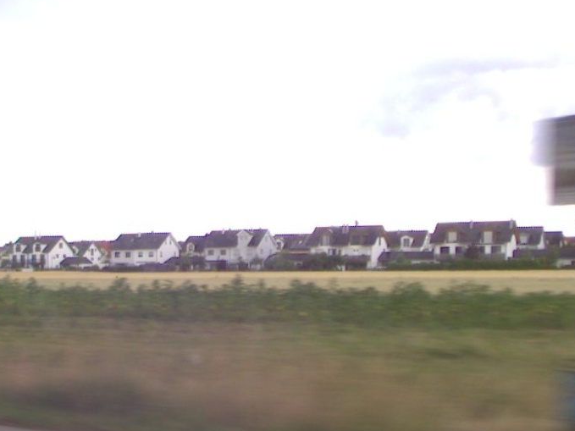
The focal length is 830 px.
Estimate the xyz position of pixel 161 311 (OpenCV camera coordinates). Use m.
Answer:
(-4.45, 3.24, 28.70)

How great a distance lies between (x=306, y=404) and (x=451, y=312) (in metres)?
18.5

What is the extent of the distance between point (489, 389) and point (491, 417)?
53.9 inches

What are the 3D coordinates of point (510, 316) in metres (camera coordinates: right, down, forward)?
(6.23, 2.82, 24.73)

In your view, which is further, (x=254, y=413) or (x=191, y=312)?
(x=191, y=312)

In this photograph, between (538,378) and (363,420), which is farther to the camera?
(538,378)

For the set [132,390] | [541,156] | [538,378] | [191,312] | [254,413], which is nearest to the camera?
[541,156]

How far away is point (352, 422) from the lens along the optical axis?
24.9 feet

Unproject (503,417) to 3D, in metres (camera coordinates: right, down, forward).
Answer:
(2.11, 1.95, 8.52)

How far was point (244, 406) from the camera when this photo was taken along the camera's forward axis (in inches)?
319

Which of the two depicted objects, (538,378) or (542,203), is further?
(538,378)

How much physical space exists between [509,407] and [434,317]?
557 inches

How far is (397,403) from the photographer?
7756 mm

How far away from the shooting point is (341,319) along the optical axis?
2581 centimetres

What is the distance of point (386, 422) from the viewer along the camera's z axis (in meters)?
7.67

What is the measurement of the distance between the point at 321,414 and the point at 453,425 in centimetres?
117

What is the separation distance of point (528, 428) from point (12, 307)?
26853mm

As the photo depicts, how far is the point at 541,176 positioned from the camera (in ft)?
24.0

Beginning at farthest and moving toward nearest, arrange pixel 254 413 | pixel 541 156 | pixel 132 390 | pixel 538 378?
pixel 538 378, pixel 132 390, pixel 254 413, pixel 541 156

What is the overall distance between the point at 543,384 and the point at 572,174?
4334 mm

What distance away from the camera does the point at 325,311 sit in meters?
27.1

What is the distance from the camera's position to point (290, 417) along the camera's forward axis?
7985 mm

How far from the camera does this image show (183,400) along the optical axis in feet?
27.4
